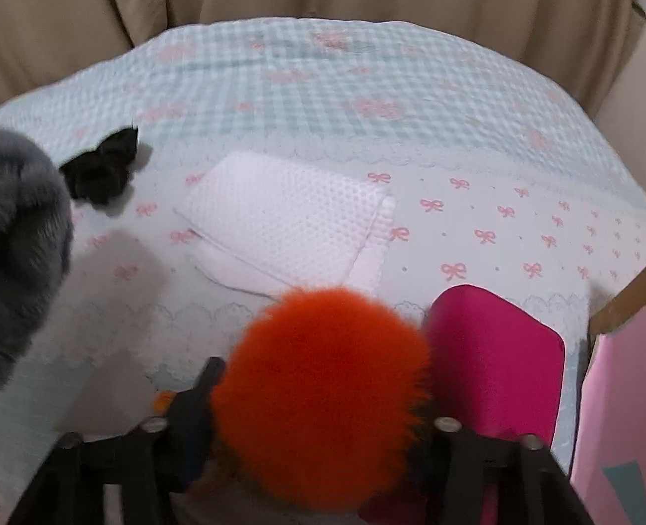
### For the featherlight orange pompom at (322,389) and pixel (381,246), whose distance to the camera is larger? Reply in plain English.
Between the featherlight orange pompom at (322,389) and pixel (381,246), the more distant from the lens is pixel (381,246).

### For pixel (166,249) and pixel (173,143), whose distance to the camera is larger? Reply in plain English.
Between pixel (166,249) and pixel (173,143), the more distant from the lens is pixel (173,143).

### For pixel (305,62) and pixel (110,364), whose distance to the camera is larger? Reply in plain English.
Between pixel (305,62) and pixel (110,364), the more distant from the lens is pixel (305,62).

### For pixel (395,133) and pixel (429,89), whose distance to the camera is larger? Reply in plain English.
Between pixel (395,133) and pixel (429,89), the more distant from the lens is pixel (429,89).

